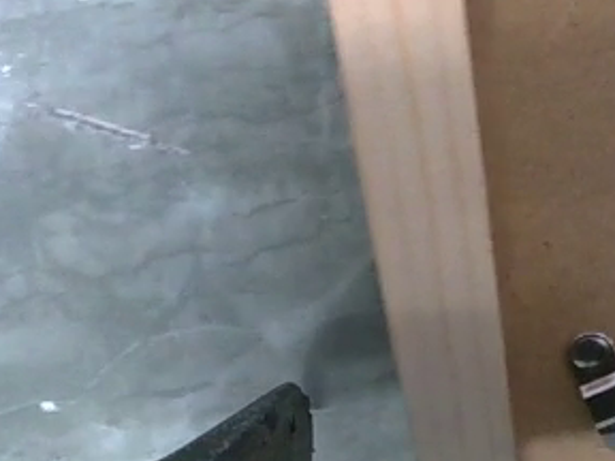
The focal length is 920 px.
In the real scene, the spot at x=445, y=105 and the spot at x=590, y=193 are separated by 28 millimeters, point to point.
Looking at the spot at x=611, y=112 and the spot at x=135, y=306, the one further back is the spot at x=135, y=306.
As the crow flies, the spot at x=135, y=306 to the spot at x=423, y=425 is 48 millimeters.
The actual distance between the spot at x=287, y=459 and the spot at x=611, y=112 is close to 67 millimeters.
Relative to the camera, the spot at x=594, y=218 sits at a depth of 131 millimeters.
